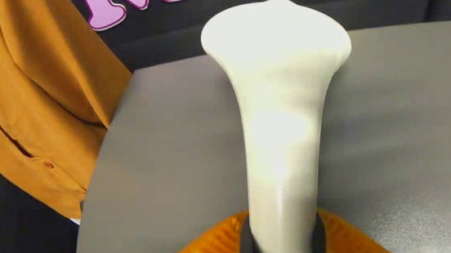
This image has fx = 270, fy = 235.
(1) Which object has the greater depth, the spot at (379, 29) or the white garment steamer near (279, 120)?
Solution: The spot at (379, 29).
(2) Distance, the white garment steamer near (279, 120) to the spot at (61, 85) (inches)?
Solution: Roughly 9.0 inches.
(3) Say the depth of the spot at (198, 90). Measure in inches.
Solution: Roughly 11.1 inches.
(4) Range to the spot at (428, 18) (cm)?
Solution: Roughly 54.6 centimeters.
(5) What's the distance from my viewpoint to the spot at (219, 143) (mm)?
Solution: Roughly 236 millimeters.
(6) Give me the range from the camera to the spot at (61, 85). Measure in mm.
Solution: Roughly 239 millimeters.
